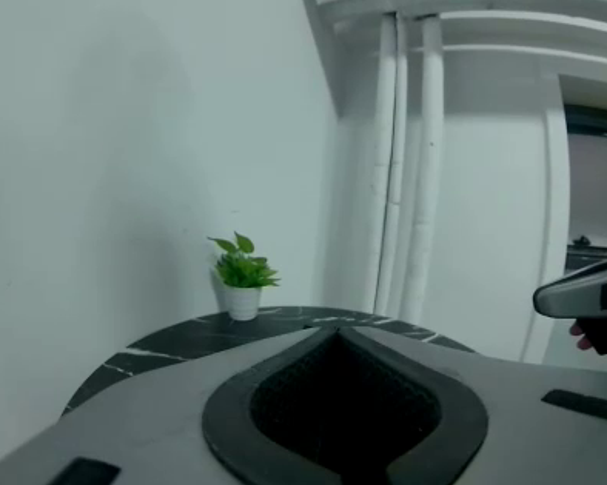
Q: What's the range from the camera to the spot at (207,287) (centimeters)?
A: 61.8 cm
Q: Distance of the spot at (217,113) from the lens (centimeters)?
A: 53.4 cm
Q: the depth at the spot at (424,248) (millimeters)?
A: 774 mm
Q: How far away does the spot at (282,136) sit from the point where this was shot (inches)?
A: 30.2 in
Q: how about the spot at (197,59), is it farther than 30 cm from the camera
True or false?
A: true
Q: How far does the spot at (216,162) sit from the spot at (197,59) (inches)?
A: 10.3 in
